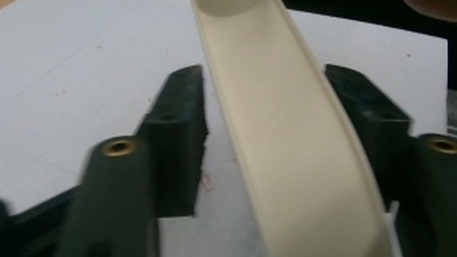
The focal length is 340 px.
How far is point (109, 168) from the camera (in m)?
0.070
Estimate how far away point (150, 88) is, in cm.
30.4
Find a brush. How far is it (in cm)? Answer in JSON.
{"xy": [289, 154], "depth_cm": 8.4}
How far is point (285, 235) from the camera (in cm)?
7.5
